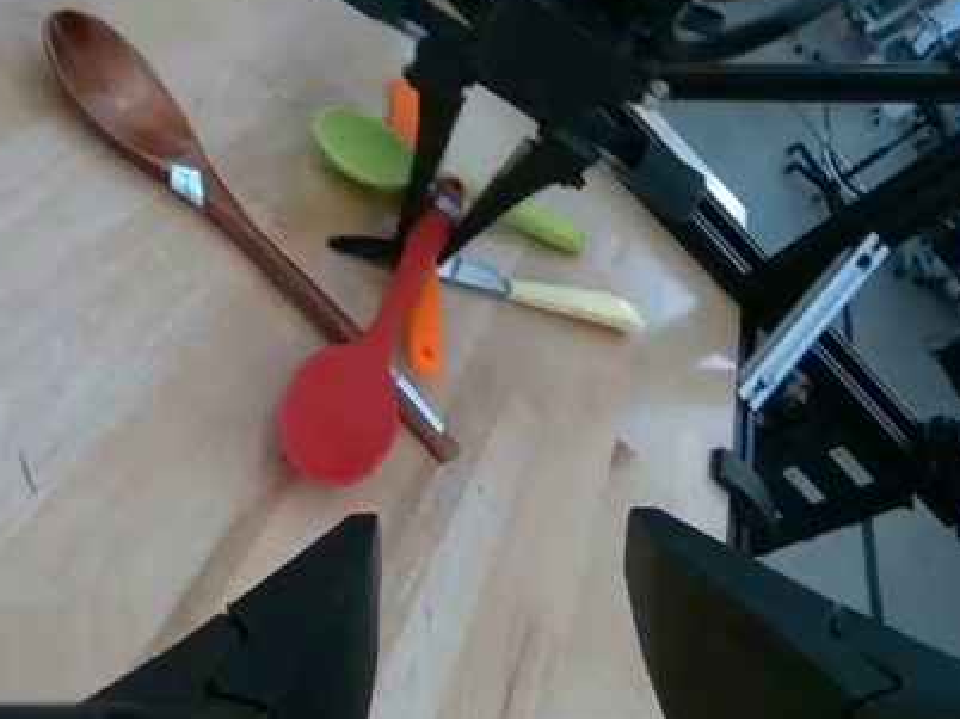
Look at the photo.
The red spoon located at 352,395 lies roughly 0.170 meters from the fingertips.
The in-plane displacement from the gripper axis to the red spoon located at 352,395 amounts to 0.037 meters left and 0.036 meters down.
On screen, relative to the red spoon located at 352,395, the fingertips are lower.
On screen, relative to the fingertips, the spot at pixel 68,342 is higher.
